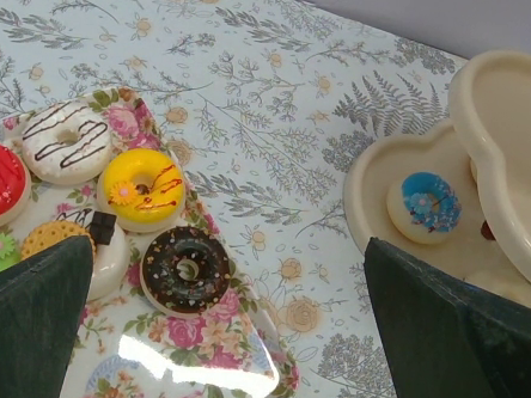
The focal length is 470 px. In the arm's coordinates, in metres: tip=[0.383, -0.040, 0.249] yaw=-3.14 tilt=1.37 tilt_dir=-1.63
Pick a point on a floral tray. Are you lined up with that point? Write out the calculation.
Floral tray: pixel (162, 389)
Spot straight below the gripper: (147, 354)
Gap right in the image ≈ 0.013 m
Gap up in the image ≈ -0.023 m
Image right, in the arm's axes = (cos(yaw), sin(yaw)) = (cos(-3.14), sin(-3.14)) = (-1.000, -0.002)
Image up, in the arm's axes = (-sin(yaw), cos(yaw)) = (0.002, -1.000)
Move = gap right * image right + gap up * image up = 0.013 * (-1.000, -0.002) + (-0.023) * (0.002, -1.000) = (-0.013, 0.023) m
Target = tip + move = (0.383, -0.040) + (-0.013, 0.023) = (0.370, -0.017) m
Distance to move = sqrt((-0.013)^2 + 0.023^2) = 0.026 m
Lined up (within 0.02 m)? 0.026 >= 0.02, so no
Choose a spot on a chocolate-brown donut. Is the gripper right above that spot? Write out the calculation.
Chocolate-brown donut: pixel (179, 297)
Spot straight below the gripper: (147, 354)
Gap right in the image ≈ 0.017 m
Gap up in the image ≈ 0.036 m
Image right, in the arm's axes = (cos(yaw), sin(yaw)) = (cos(-3.14), sin(-3.14)) = (-1.000, -0.002)
Image up, in the arm's axes = (-sin(yaw), cos(yaw)) = (0.002, -1.000)
Move = gap right * image right + gap up * image up = 0.017 * (-1.000, -0.002) + 0.036 * (0.002, -1.000) = (-0.017, -0.036) m
Target = tip + move = (0.383, -0.040) + (-0.017, -0.036) = (0.366, -0.076) m
Distance to move = sqrt((-0.017)^2 + (-0.036)^2) = 0.040 m
Lined up (within 0.02 m)? 0.040 >= 0.02, so no
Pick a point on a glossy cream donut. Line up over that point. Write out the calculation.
Glossy cream donut: pixel (66, 140)
Spot straight below the gripper: (147, 354)
Gap right in the image ≈ -0.080 m
Gap up in the image ≈ 0.149 m
Image right, in the arm's axes = (cos(yaw), sin(yaw)) = (cos(-3.14), sin(-3.14)) = (-1.000, -0.002)
Image up, in the arm's axes = (-sin(yaw), cos(yaw)) = (0.002, -1.000)
Move = gap right * image right + gap up * image up = -0.080 * (-1.000, -0.002) + 0.149 * (0.002, -1.000) = (0.080, -0.149) m
Target = tip + move = (0.383, -0.040) + (0.080, -0.149) = (0.463, -0.189) m
Distance to move = sqrt(0.080^2 + (-0.149)^2) = 0.169 m
Lined up before the move (within 0.02 m)? 0.169 >= 0.02, so no
